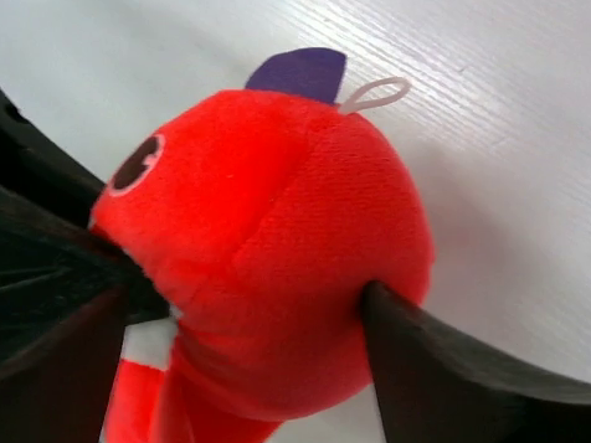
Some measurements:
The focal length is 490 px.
Pixel (204, 256) sits 129 millimeters from the camera.
Of pixel (522, 346) and pixel (369, 209), the camera is farther from pixel (522, 346).
From pixel (14, 370) to pixel (248, 65) it is 273 millimeters.
The segment joining pixel (170, 66) and pixel (522, 346) has a length of 285 millimeters.
The 3D distance between pixel (389, 300) and pixel (204, 256) comes to 49 millimeters.
The range from the camera to pixel (170, 66) is 349 millimeters.
The range from the camera to pixel (248, 65) is 320 millimeters.
